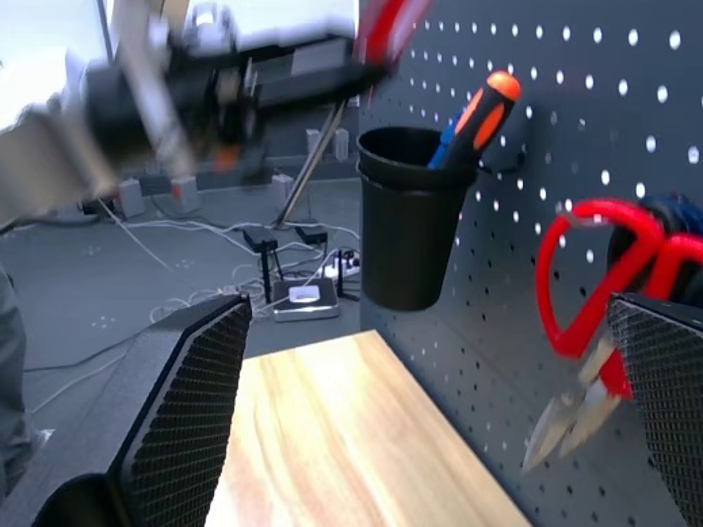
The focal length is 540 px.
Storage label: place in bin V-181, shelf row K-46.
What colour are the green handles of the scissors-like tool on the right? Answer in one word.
Red
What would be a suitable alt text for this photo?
A robot gripper's view of a pegboard holding tools beside a wooden surface.
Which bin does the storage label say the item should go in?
The item should go in bin V-181.
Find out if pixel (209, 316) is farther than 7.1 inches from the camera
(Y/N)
N.
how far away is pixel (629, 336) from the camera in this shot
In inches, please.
About 4 inches.
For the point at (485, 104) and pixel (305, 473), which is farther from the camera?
Pixel (305, 473).
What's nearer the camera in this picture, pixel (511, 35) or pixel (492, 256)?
Pixel (511, 35).
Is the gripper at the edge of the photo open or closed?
It is open.
